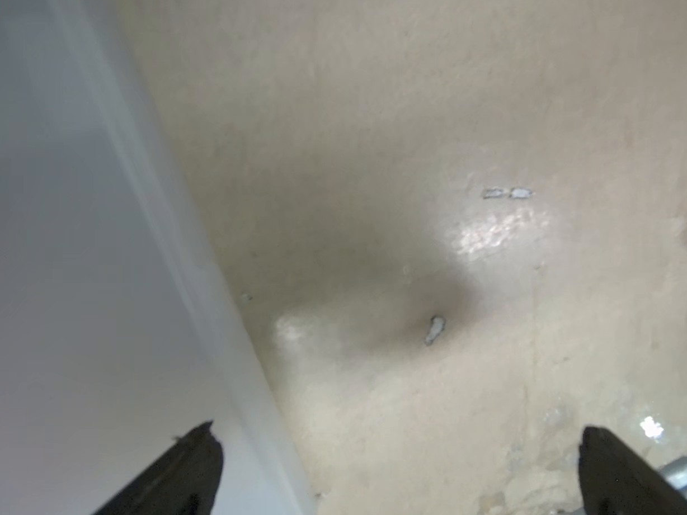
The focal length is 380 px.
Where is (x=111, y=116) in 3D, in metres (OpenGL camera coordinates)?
(-0.054, 0.032, -0.100)

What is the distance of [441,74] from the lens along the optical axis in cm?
9.7

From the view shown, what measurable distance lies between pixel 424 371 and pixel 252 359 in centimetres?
5.5

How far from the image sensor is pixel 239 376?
0.409 ft

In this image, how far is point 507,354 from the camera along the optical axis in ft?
0.420

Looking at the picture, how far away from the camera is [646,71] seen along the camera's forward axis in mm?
97

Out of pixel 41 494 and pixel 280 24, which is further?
pixel 41 494

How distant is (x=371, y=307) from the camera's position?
0.119 metres

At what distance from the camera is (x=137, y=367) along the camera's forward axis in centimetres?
12.2

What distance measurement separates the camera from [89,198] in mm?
106

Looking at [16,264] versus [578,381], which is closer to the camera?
[16,264]

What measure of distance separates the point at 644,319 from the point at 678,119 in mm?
68

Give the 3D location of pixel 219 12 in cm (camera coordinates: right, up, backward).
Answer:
(-2.8, 5.5, -9.2)

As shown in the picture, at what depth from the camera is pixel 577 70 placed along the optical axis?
9.7 cm

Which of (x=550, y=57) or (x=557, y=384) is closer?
(x=550, y=57)

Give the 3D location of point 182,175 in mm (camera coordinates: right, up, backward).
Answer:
(-40, 20, -105)

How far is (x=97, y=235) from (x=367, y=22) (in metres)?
0.086

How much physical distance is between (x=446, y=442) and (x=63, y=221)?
134 mm

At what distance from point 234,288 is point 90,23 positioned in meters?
0.067

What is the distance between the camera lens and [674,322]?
127mm
